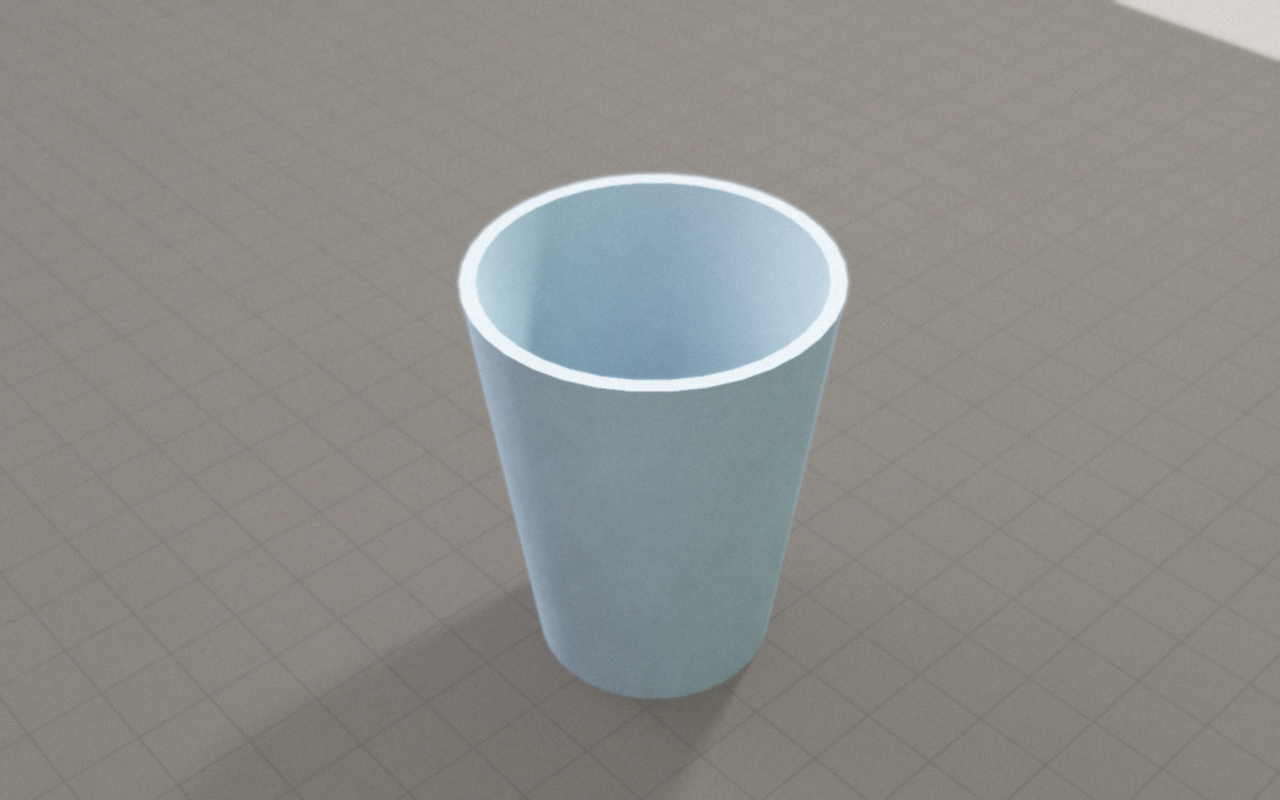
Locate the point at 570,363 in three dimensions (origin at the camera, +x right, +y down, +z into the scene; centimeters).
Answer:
(-1.5, -0.8, 33.9)

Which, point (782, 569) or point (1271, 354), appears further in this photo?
point (1271, 354)

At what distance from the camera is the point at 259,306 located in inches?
17.76

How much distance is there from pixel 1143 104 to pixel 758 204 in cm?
27.8

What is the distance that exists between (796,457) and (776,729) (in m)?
0.06

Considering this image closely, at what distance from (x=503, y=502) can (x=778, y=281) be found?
10.1cm

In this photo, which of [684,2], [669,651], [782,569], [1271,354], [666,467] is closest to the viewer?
[666,467]

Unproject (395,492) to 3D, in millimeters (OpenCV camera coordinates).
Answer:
(-61, 23, 387)

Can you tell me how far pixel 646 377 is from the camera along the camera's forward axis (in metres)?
0.35

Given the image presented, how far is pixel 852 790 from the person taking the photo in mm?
315

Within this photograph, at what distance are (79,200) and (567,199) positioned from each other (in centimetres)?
24.3

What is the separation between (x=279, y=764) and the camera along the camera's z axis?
321 millimetres

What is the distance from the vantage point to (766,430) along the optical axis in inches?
11.22

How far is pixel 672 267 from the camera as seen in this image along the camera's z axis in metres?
0.33

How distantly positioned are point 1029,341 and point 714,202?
14.7 centimetres

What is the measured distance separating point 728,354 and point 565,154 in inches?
7.80

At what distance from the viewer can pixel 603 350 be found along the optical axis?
34.2 cm

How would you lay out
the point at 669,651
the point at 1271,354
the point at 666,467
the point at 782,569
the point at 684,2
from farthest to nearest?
1. the point at 684,2
2. the point at 1271,354
3. the point at 782,569
4. the point at 669,651
5. the point at 666,467

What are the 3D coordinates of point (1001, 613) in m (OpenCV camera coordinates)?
(0.082, 0.048, 0.353)

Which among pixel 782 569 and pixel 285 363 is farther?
pixel 285 363

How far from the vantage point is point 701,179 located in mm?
324

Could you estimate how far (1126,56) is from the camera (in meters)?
0.57

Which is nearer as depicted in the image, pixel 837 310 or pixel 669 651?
pixel 837 310
